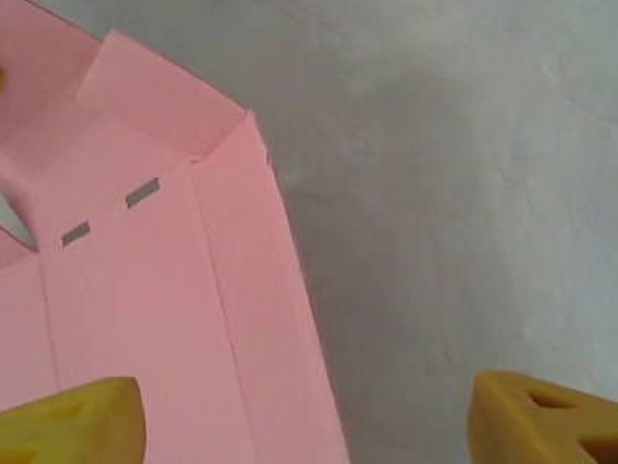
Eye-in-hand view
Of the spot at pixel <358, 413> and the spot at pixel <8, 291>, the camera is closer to the spot at pixel <358, 413>.
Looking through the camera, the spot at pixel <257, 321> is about 7.7 inches away.
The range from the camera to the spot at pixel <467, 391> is 8.6 inches.
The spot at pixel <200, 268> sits 8.4 inches from the camera.
